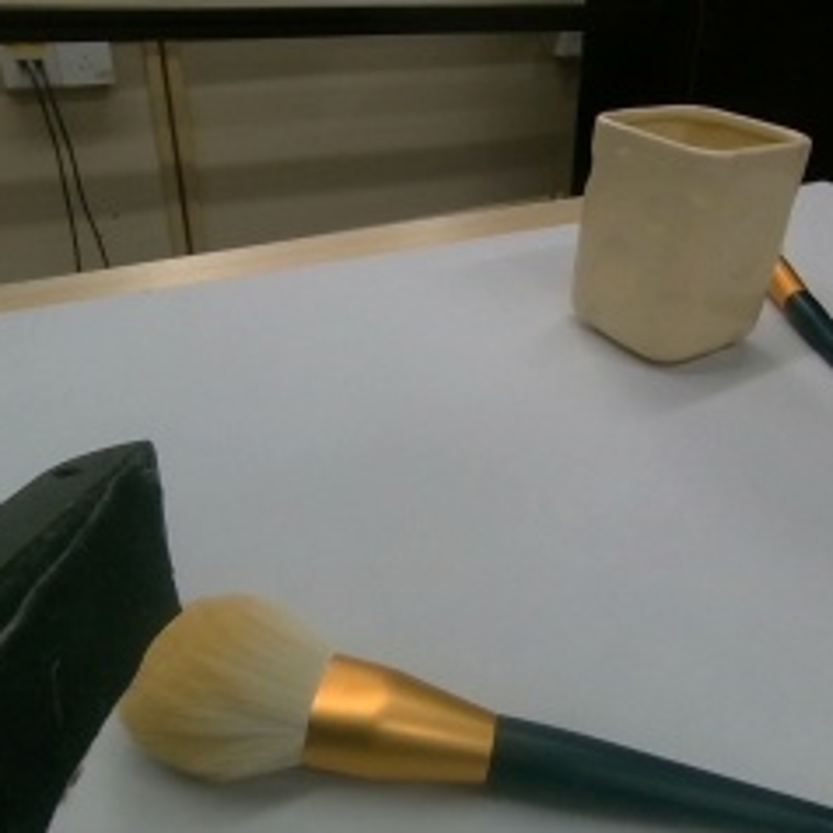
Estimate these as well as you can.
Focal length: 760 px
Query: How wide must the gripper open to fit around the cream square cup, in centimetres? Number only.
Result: 9.7
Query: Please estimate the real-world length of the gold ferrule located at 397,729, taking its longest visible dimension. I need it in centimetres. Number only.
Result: 4.7
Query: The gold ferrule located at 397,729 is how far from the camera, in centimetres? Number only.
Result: 19.1
